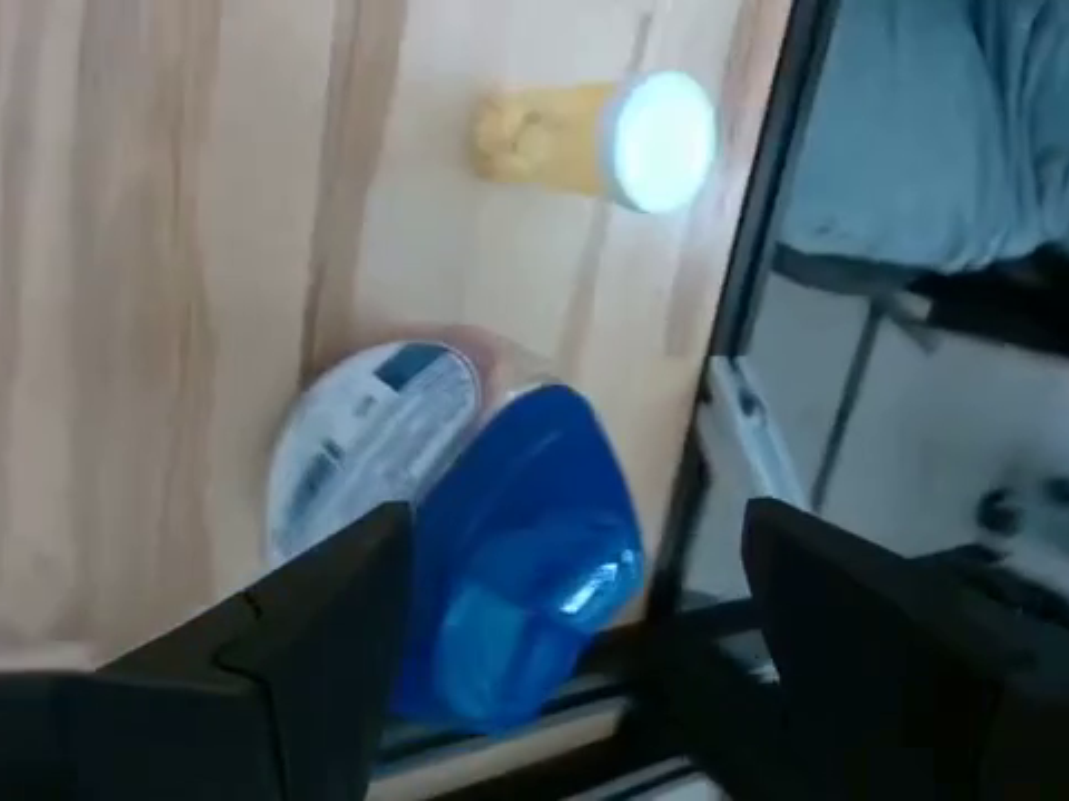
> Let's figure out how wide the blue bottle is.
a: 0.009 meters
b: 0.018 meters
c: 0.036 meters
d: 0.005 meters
c
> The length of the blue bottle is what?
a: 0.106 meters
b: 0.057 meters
b
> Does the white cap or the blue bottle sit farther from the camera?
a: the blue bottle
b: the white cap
b
